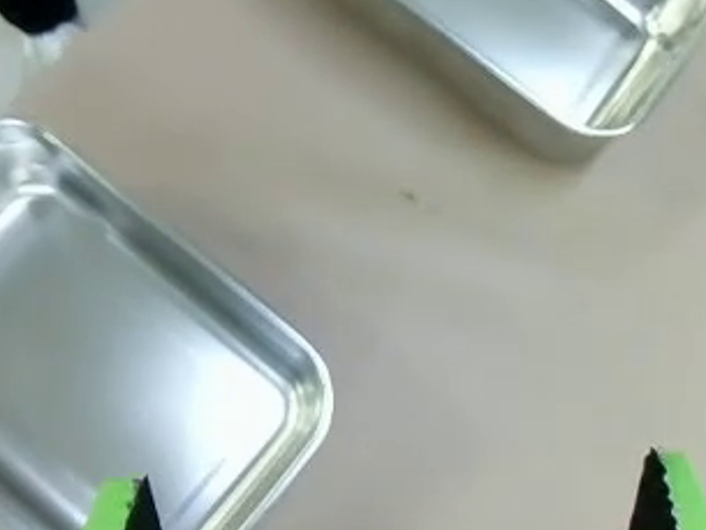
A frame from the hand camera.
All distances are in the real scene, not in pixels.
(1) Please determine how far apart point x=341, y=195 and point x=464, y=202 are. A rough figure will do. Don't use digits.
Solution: Six centimetres.
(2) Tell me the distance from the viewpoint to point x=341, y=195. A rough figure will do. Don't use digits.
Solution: Thirty-eight centimetres.
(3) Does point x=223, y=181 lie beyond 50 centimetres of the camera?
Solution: No.
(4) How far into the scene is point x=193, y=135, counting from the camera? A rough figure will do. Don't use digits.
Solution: Thirty-eight centimetres.
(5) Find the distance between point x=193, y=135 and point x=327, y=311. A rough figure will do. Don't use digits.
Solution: Ten centimetres.
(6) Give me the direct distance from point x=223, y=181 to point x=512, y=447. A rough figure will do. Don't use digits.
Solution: Eighteen centimetres.
